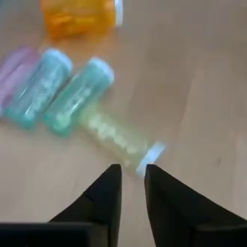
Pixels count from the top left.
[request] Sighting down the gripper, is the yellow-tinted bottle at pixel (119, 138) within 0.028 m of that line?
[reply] Yes
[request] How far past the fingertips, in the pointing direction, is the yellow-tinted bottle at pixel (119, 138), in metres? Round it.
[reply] 0.08
